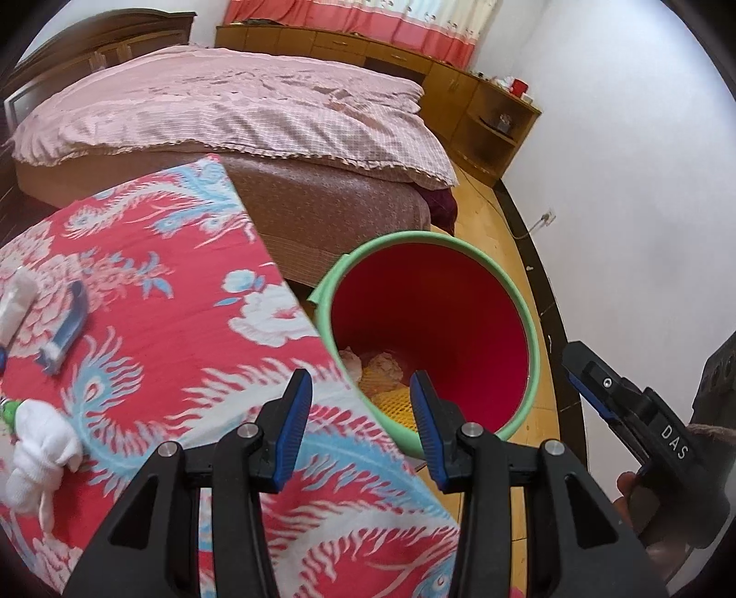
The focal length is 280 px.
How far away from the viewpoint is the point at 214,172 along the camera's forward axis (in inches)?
10.79

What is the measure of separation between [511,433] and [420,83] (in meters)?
2.87

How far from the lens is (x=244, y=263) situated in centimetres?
21.1

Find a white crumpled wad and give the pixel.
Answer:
(41,445)

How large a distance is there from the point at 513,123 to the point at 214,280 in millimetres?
2469

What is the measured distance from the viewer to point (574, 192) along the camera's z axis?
1091 mm

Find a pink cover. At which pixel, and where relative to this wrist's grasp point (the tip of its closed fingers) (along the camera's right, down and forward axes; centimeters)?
(229, 106), offset (-32.7, -51.3, 37.2)

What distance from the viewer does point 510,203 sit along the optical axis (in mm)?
1713

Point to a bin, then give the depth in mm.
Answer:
(530, 322), 287 mm

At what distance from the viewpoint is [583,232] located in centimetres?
101.2

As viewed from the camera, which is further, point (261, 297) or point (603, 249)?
point (603, 249)

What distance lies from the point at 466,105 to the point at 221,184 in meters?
2.52

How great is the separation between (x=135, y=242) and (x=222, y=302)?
0.12 metres

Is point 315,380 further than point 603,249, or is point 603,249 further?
point 603,249

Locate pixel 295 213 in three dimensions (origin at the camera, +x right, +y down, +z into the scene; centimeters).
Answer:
(-14.7, -19.4, 56.7)

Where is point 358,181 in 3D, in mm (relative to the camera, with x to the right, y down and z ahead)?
(-12, -250, 537)

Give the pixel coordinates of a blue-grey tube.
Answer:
(69, 322)

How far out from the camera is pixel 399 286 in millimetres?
363

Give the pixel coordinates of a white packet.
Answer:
[15, 302]

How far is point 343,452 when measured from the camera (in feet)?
0.49

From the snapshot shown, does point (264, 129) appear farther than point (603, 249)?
No

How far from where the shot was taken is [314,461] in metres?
0.14
